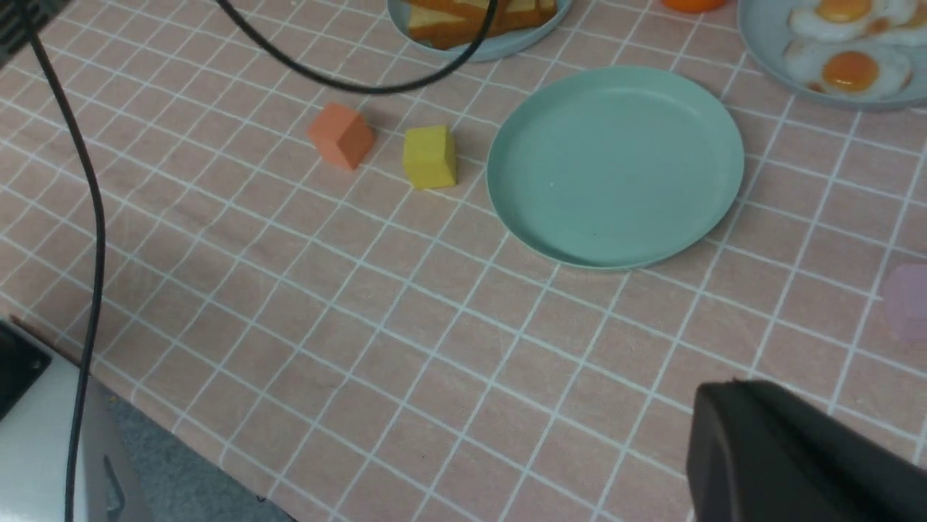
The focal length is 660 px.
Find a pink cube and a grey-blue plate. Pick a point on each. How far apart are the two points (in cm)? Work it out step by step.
Pink cube: pixel (906, 285), depth ≈ 38.3 cm
Grey-blue plate: pixel (500, 46), depth ≈ 58.5 cm
Gap across the image ≈ 30.9 cm
Depth gap = 58.5 - 38.3 = 20.2 cm
Straight-line distance = sqrt(gap across the image^2 + depth gap^2) = sqrt(30.9^2 + 20.2^2) = 36.9 cm
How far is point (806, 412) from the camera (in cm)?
9.8
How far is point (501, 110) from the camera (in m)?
0.56
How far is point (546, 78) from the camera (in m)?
0.57
